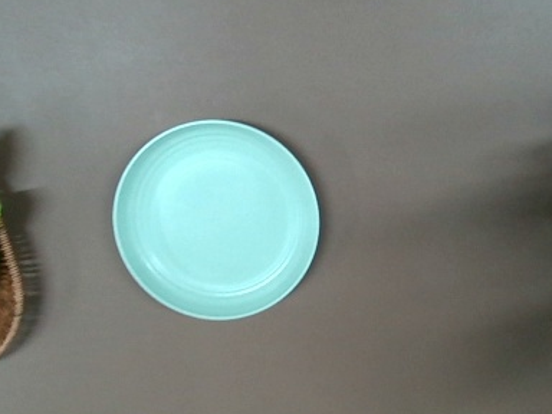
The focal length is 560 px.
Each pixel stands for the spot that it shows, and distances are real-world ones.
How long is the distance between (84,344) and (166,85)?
0.29 meters

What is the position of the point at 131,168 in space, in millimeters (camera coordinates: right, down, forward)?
(-135, -35, 530)

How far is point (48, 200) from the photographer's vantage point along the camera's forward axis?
1.843 feet

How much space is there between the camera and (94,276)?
0.58 m

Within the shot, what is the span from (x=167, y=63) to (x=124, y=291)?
9.18 inches

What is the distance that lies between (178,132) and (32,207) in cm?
17.3

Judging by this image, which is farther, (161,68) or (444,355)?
(444,355)

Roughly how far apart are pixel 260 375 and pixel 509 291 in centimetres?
28.2

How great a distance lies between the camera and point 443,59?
52.8cm

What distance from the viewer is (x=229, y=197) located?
55.4cm

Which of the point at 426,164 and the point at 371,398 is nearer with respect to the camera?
the point at 426,164

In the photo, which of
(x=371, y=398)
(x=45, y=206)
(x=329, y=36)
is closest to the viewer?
(x=329, y=36)

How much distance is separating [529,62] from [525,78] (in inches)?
0.57

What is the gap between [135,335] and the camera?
1.944ft

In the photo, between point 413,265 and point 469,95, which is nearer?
point 469,95

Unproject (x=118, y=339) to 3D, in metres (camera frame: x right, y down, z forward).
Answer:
(-0.169, 0.143, 0.594)

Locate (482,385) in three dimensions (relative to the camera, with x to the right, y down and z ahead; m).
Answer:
(0.231, 0.200, 0.600)

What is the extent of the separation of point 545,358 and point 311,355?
259 mm

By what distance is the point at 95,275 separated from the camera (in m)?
0.58

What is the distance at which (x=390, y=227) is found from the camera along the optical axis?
563mm

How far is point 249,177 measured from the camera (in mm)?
549

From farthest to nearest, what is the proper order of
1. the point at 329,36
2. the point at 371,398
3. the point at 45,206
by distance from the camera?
the point at 371,398
the point at 45,206
the point at 329,36

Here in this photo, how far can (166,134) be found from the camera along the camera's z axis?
1.704 feet
